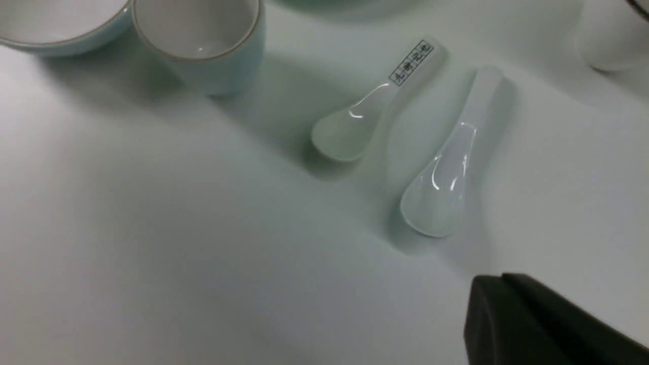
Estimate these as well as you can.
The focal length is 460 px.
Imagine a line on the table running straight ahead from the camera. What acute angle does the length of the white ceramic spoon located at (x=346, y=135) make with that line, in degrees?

48 deg

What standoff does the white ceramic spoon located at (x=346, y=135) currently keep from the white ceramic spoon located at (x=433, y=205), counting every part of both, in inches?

1 inch

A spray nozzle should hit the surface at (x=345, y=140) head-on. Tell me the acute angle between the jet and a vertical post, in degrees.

5 deg

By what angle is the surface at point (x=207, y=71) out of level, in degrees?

85 deg

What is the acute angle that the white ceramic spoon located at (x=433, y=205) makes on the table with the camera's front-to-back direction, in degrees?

31 deg

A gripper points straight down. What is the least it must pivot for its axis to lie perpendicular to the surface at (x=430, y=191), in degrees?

1 deg

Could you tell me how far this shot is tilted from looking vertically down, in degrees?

16 deg

